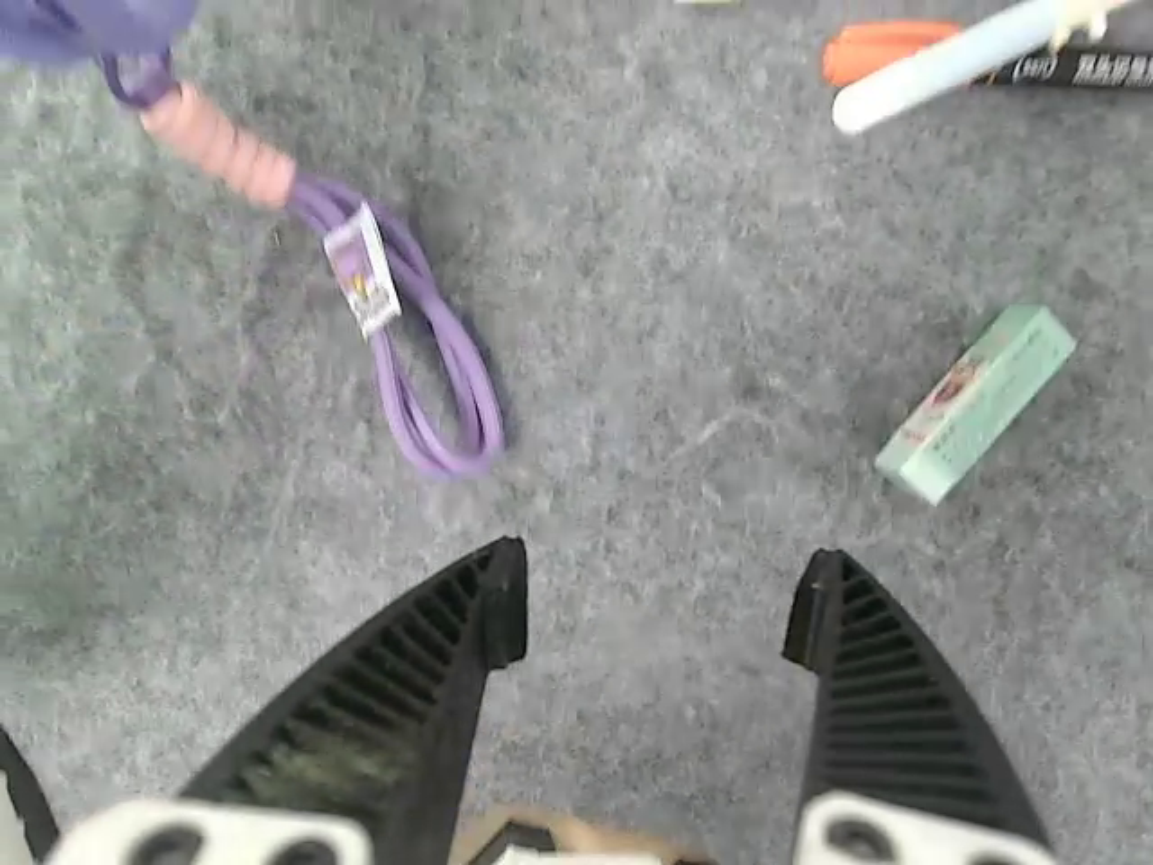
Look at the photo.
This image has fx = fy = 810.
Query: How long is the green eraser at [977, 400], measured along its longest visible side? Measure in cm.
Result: 6.1 cm
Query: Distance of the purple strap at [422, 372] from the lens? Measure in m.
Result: 0.244 m
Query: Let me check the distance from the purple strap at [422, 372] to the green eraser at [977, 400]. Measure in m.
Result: 0.159 m
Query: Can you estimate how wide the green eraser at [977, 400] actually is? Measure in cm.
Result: 2.1 cm
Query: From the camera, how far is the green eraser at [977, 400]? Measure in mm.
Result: 225 mm
